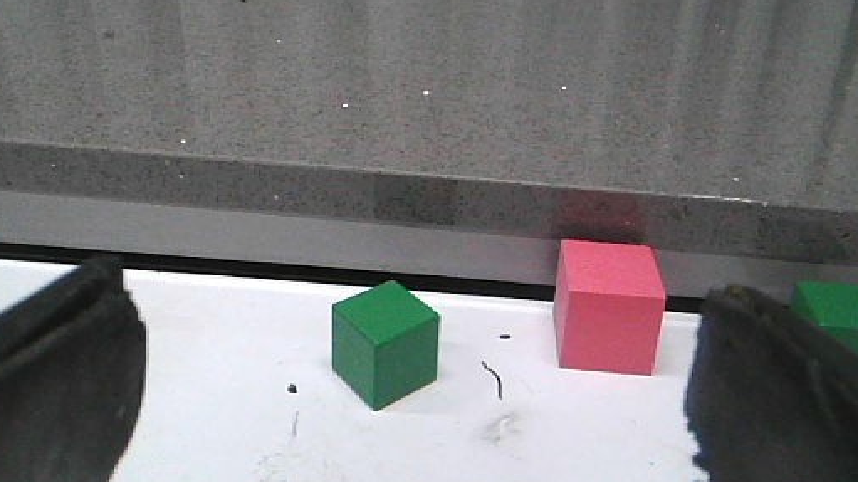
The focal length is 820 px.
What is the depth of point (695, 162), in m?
0.596
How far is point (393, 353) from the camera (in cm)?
47.6
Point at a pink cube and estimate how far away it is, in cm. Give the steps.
Pixel: (610, 288)
Endpoints: (604, 371), (614, 243)
Apparent size = √((614 - 604)² + (371 - 243)²) = 128 px
True size ≈ 8.2 cm
Distance from the camera = focal length · true size / apparent size = 820 · 8.2 / 128 = 52.5 cm
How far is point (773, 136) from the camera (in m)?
0.646
